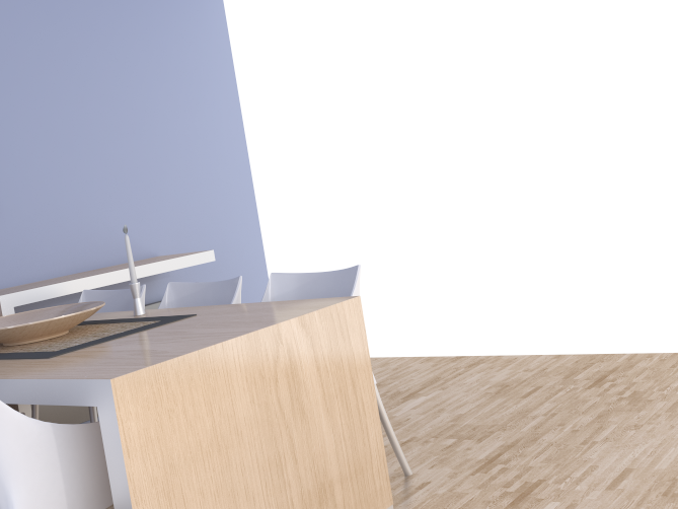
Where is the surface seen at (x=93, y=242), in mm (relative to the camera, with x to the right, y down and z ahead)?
(-1334, -67, 4980)

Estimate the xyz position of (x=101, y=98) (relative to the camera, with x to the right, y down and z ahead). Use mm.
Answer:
(-1330, -876, 5084)

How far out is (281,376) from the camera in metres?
2.64

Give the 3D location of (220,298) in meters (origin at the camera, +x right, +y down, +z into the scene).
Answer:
(-0.49, 0.18, 3.76)

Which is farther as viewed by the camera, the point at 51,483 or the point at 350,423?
the point at 350,423

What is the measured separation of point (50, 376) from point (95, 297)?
74.8 inches

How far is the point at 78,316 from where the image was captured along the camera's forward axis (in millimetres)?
3107

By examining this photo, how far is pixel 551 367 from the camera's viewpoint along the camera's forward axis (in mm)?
4561

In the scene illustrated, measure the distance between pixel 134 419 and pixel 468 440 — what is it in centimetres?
175

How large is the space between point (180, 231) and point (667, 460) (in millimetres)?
3310

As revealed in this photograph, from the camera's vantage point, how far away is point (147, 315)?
3.40 metres

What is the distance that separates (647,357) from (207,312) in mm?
2370

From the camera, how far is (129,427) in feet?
7.26

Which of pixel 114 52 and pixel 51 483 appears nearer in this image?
pixel 51 483

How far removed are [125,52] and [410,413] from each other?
2691 millimetres

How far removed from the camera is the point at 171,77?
550 cm

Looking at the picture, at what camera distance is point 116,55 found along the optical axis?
17.0ft

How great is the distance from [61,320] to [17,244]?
1.74 metres

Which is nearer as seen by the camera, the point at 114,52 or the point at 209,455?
the point at 209,455

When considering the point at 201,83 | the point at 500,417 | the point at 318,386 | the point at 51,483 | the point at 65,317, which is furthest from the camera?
the point at 201,83

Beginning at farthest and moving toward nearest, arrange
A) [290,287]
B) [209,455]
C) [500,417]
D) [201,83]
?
[201,83] → [500,417] → [290,287] → [209,455]

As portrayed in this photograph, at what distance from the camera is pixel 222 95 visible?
5.82 metres

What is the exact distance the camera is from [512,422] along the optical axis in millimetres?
3749
